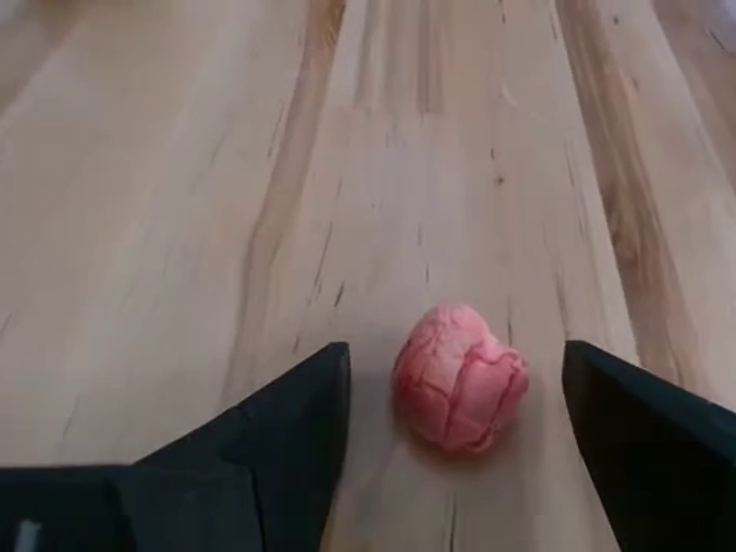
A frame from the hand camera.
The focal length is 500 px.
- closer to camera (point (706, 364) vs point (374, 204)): Point (706, 364)
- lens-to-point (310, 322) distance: 12.4 centimetres
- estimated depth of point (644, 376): 8.2 centimetres
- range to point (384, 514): 9.9 centimetres
